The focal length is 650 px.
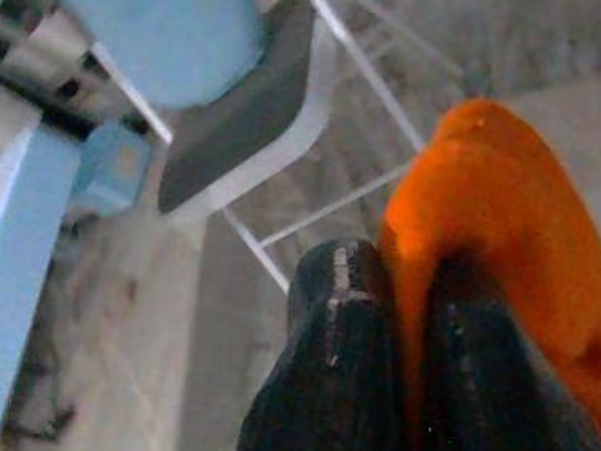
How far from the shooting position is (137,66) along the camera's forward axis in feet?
3.335

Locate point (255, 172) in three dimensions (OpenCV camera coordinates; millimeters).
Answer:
(-58, -70, 869)

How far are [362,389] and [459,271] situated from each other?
23 millimetres

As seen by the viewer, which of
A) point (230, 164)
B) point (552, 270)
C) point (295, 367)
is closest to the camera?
point (295, 367)

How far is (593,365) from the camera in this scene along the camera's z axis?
4.31 inches

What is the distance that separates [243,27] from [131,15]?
167 mm

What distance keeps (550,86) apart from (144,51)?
647mm

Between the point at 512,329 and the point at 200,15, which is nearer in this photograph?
the point at 512,329

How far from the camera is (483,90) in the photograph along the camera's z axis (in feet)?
3.798

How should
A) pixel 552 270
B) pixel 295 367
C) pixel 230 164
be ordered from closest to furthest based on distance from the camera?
pixel 295 367 < pixel 552 270 < pixel 230 164

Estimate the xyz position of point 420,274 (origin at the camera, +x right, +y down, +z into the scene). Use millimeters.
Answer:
(14, 6, 77)

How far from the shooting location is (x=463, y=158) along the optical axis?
0.277ft

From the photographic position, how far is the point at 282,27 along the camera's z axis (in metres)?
0.954

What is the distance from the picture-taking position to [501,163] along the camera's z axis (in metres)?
0.087

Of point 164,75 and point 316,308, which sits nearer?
point 316,308

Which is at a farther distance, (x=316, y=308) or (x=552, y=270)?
(x=552, y=270)

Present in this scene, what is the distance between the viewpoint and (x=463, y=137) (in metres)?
0.088

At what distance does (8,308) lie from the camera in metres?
0.455

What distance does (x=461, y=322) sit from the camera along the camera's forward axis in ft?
0.221

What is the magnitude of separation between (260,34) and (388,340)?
36.66 inches

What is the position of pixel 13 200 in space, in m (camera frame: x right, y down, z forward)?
(-0.213, -0.019, 0.498)

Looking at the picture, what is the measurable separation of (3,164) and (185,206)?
39.3 cm
